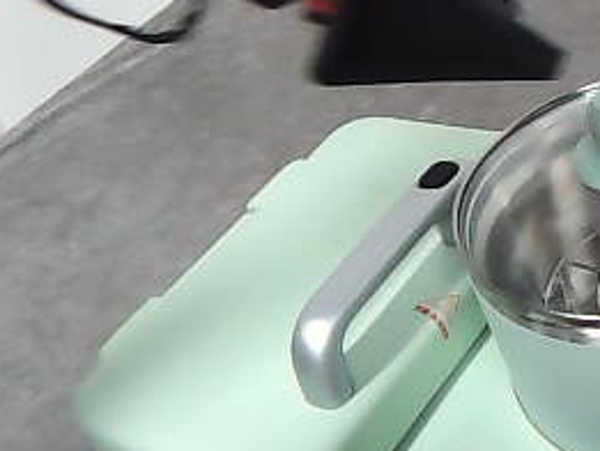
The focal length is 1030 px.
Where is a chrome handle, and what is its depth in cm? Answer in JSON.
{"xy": [316, 346], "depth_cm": 43.7}
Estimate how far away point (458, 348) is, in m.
0.49
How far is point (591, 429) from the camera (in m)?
0.41
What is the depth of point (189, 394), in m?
0.48
